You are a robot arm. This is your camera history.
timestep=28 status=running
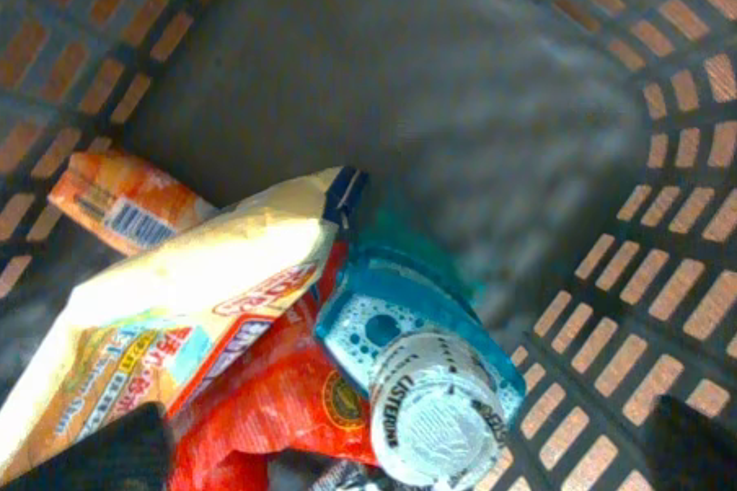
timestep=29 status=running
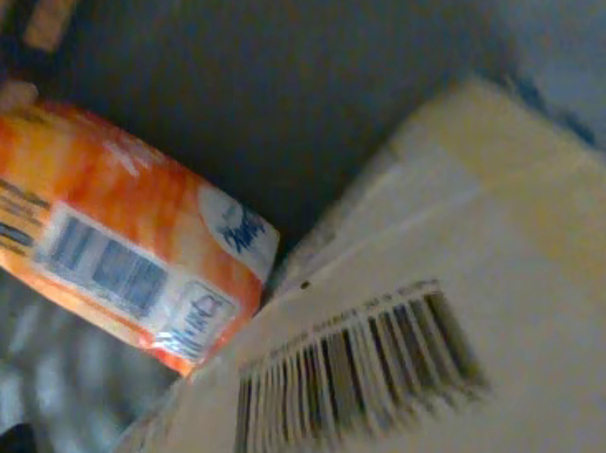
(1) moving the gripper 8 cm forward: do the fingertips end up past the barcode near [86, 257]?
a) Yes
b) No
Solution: a)
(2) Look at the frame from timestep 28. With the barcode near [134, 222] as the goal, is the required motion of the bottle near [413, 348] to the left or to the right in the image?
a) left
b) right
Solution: a)
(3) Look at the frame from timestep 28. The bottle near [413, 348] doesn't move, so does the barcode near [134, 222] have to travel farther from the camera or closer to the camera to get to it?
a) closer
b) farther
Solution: a)
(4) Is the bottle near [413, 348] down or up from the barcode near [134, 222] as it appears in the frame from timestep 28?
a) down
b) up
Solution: a)
